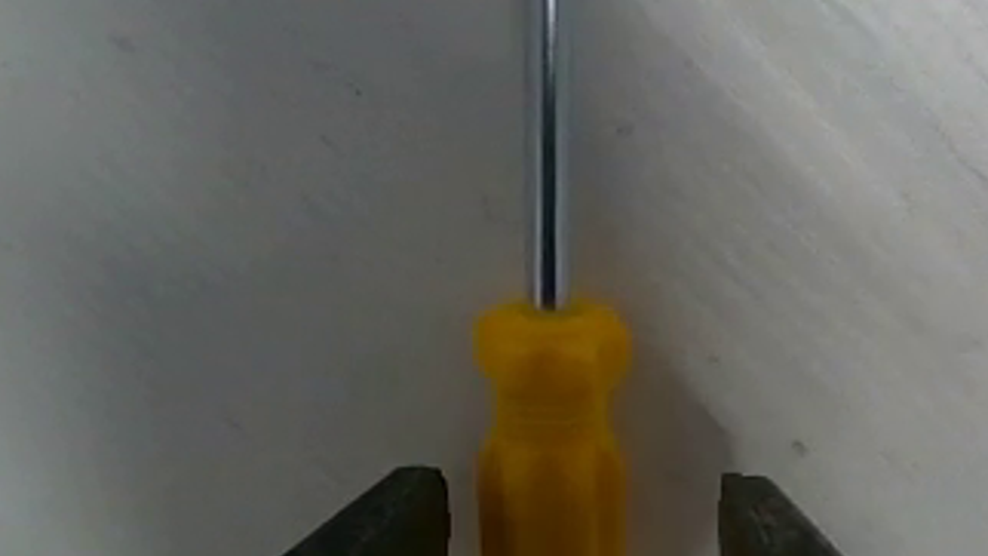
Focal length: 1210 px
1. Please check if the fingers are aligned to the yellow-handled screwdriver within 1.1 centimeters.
No
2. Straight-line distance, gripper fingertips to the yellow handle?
Close to 1.2 centimeters.
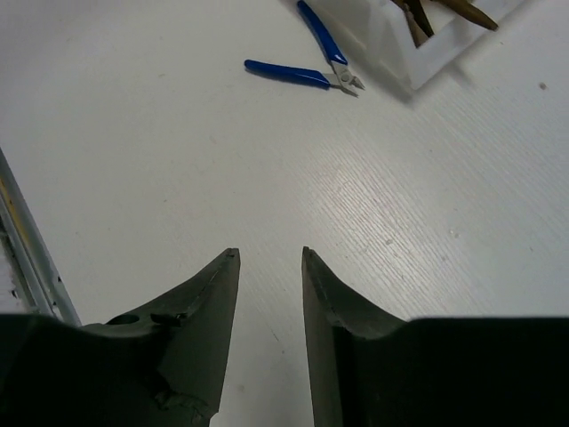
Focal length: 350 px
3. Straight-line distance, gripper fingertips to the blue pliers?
Close to 24.9 centimeters.
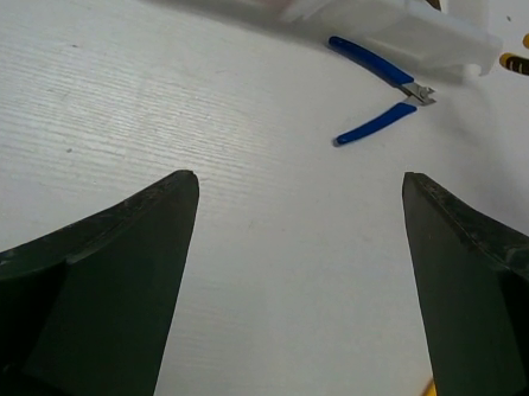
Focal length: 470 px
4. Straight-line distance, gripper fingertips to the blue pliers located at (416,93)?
Close to 30.3 centimeters.
